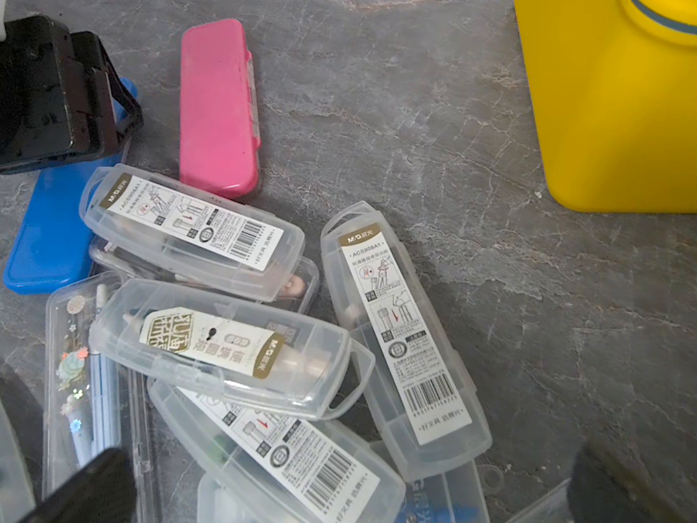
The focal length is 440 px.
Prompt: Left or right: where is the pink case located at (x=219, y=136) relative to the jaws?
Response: Pretty sure it's left.

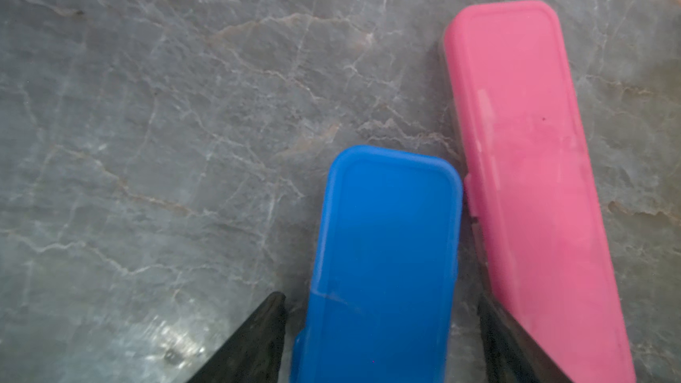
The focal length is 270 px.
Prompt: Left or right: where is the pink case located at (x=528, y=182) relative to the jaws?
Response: Pretty sure it's right.

